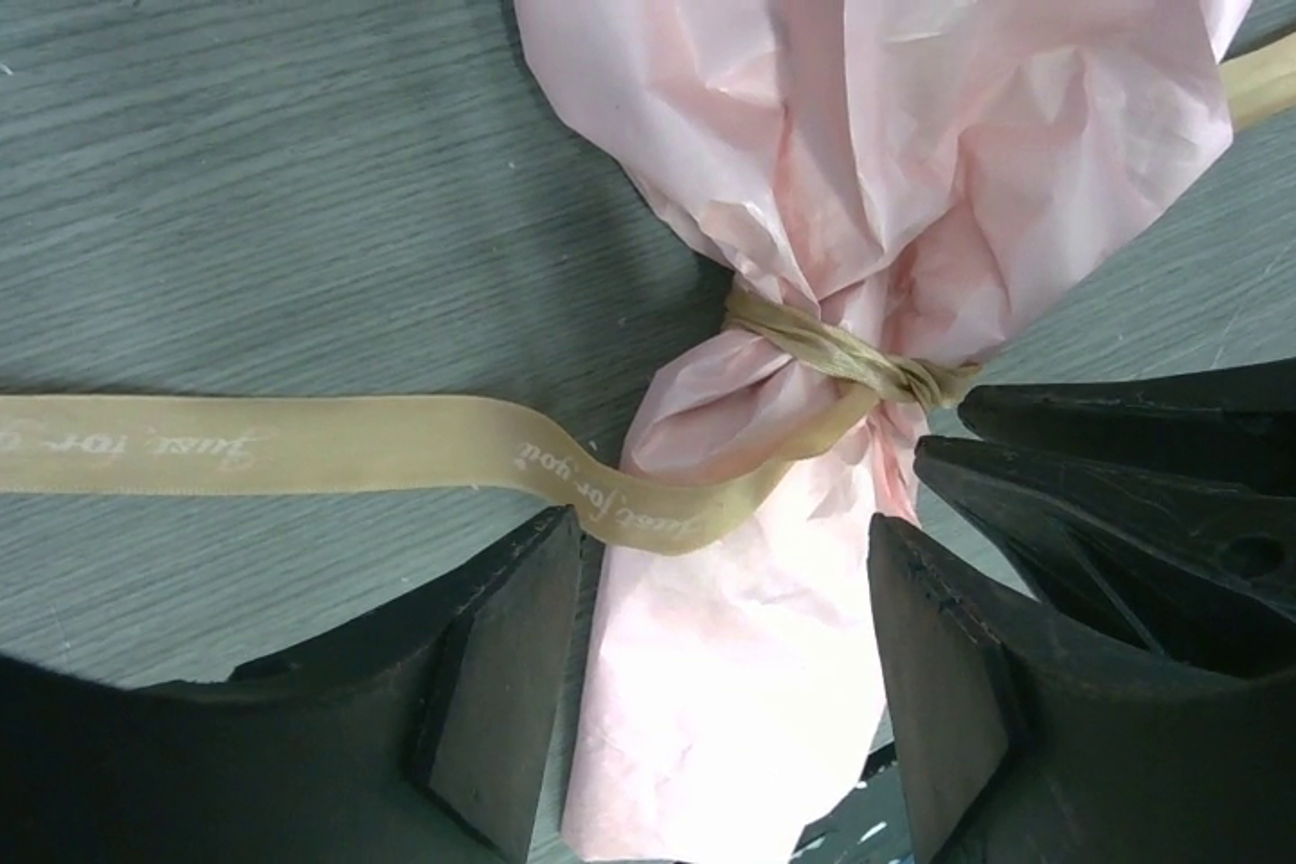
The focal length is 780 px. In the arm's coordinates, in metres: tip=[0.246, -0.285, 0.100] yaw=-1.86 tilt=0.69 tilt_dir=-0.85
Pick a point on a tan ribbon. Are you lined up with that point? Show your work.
Tan ribbon: pixel (58, 445)
Spot straight below the gripper: (653, 465)
Gap right in the image ≈ -0.125 m
Gap up in the image ≈ 0.008 m
Image right, in the arm's axes = (cos(yaw), sin(yaw)) = (cos(-1.86), sin(-1.86)) = (-0.285, -0.958)
Image up, in the arm's axes = (-sin(yaw), cos(yaw)) = (0.958, -0.285)
Move = gap right × image right + gap up × image up = -0.125 × (-0.285, -0.958) + 0.008 × (0.958, -0.285) = (0.043, 0.117) m
Goal = tip + move = (0.246, -0.285) + (0.043, 0.117) = (0.289, -0.168) m
Length of the move = √(0.043² + 0.117²) = 0.125 m
Lined up (within 0.02 m)? 0.125 ≥ 0.02, so no
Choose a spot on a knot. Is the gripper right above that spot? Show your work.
Knot: pixel (922, 382)
Spot straight below the gripper: (653, 465)
Gap right in the image ≈ 0.067 m
Gap up in the image ≈ 0.016 m
Image right, in the arm's axes = (cos(yaw), sin(yaw)) = (cos(-1.86), sin(-1.86)) = (-0.285, -0.958)
Image up, in the arm's axes = (-sin(yaw), cos(yaw)) = (0.958, -0.285)
Move = gap right × image right + gap up × image up = 0.067 × (-0.285, -0.958) + 0.016 × (0.958, -0.285) = (-0.004, -0.069) m
Goal = tip + move = (0.246, -0.285) + (-0.004, -0.069) = (0.242, -0.354) m
Length of the move = √((-0.004)² + (-0.069)²) = 0.069 m
Lined up (within 0.02 m)? 0.069 ≥ 0.02, so no
